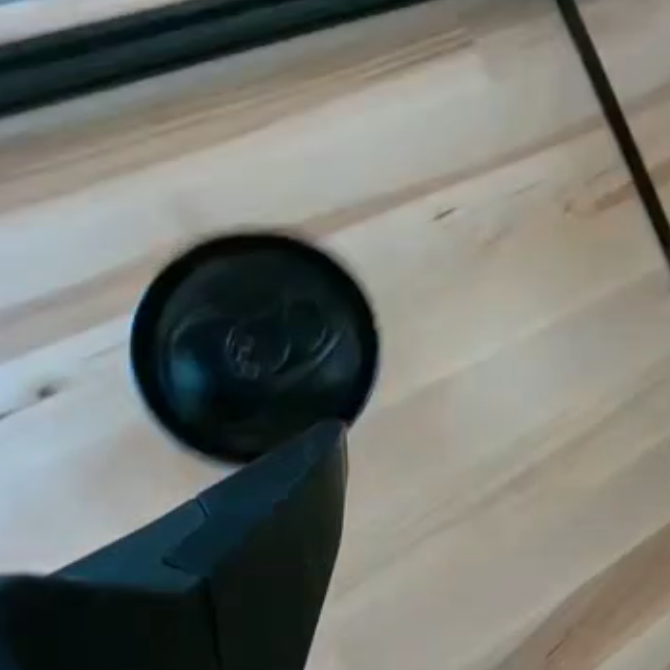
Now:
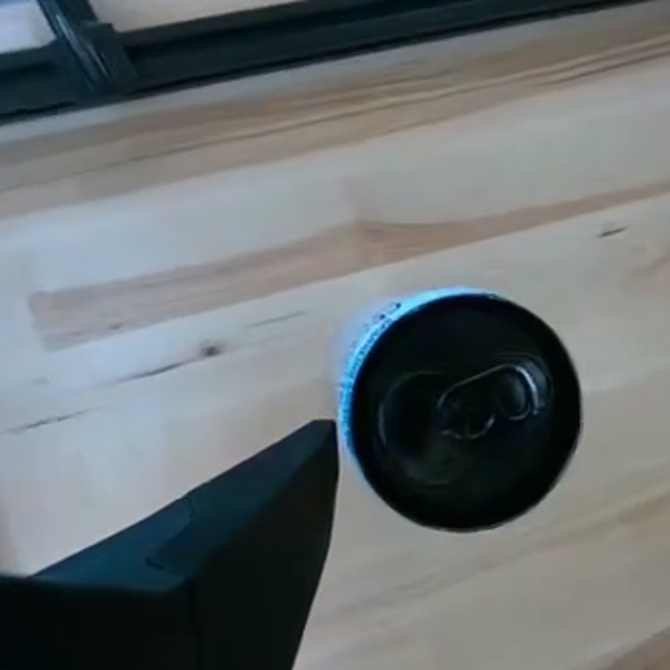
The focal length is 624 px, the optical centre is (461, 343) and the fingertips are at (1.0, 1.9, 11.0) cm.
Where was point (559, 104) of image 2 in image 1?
[372, 101]
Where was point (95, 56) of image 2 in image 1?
out of view
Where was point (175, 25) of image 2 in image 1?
out of view
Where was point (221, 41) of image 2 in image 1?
[3, 70]
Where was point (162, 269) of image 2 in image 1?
out of view
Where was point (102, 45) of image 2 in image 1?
out of view
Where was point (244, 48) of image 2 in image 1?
[30, 76]
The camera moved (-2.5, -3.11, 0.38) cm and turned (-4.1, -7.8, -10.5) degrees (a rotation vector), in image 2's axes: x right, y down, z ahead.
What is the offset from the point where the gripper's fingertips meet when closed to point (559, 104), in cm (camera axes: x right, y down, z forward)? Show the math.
In image 1: (372, 101)
Lens distortion: small
Corrected for the turn = (372, 101) rotated by (4.1, 7.8, 10.5) degrees = (506, 45)
Shift in y = 45 − 104 = -59 px
Pixels from centre = 45 − 343 = -298 px
Depth = (focal length × move down − pixels from centre × move ahead) ÷ shift = (624 × (-3.11) − (-298) × 0.38) ÷ (-59) = (-1940.64 − (-113.24)) ÷ (-59) = -1827.4 ÷ (-59) = 31.0 cm
Right of the camera = (x − centre x) × depth ÷ focal length = (559 − 461) × 31.0 ÷ 624 = 4.9 cm
Down from the camera = (y − centre y) × depth ÷ focal length = (104 − 343) × 31.0 ÷ 624 = -11.9 cm
Offset = (right, down, depth) − fingertips = (4.9, -11.9, 31.0) − (1.0, 1.9, 11.0) = (3.9, -13.8, 20.0) cm
Between the fingers? no
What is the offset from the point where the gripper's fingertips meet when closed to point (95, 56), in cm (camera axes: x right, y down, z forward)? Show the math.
In image 1: out of view, so can't triangulate
Estimated depth ≈ 24.0 cm
Right of the camera ≈ -14.3 cm
Down from the camera ≈ -11.2 cm
Offset = (right, down, depth) − fingertips = (-14.3, -11.2, 24.0) − (1.0, 1.9, 11.0) = (-15.3, -13.1, 13.0) cm
Between the fingers? no
